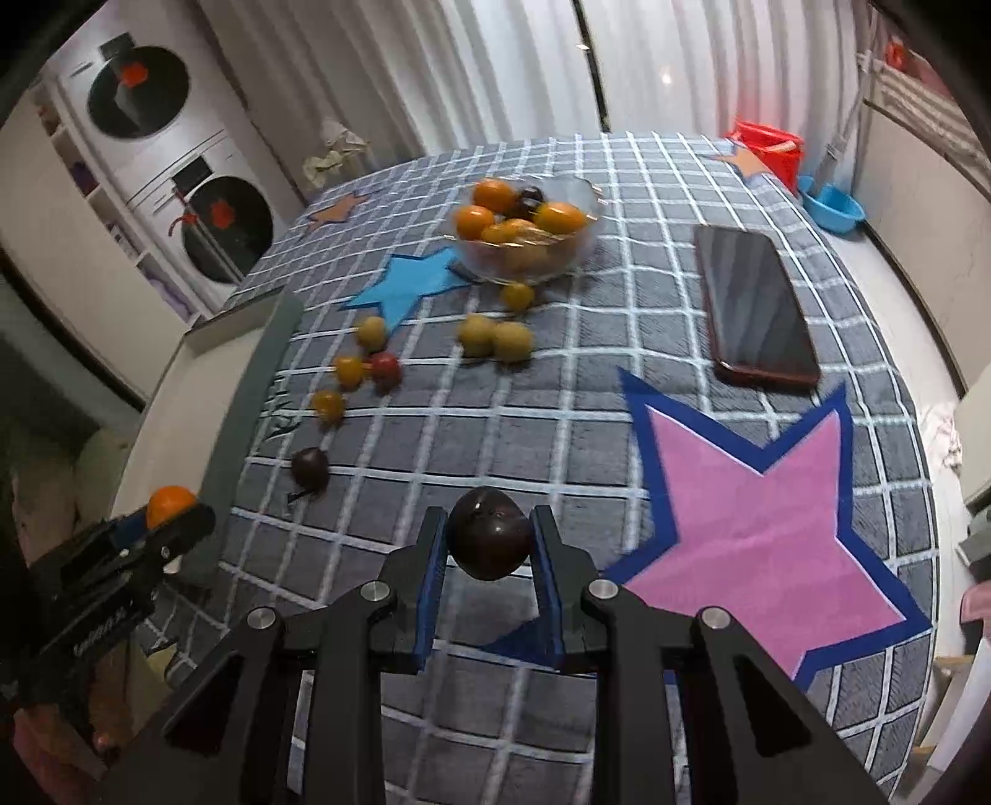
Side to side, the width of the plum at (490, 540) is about 2.6 centimeters.
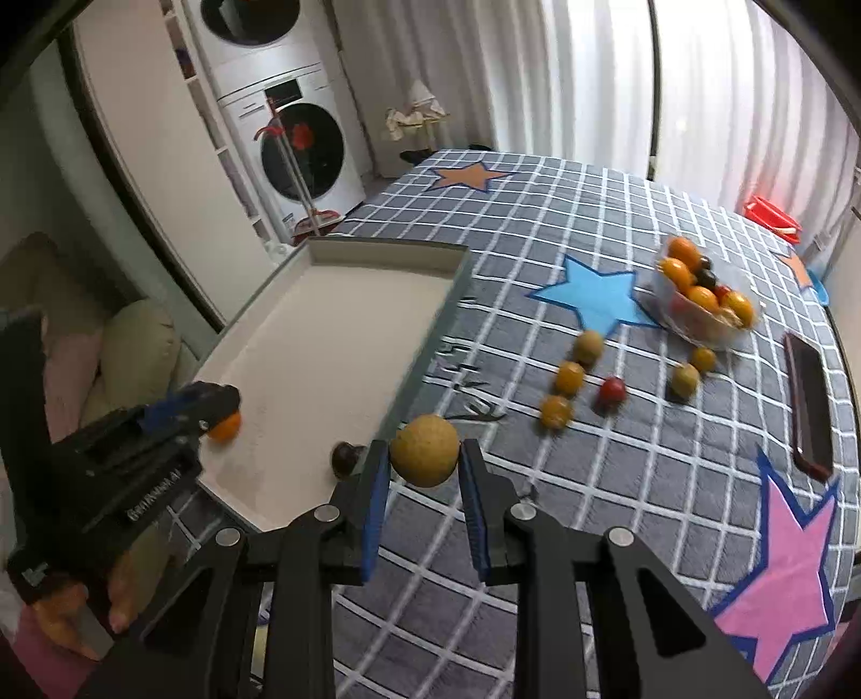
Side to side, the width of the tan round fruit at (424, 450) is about 2.6 centimeters.
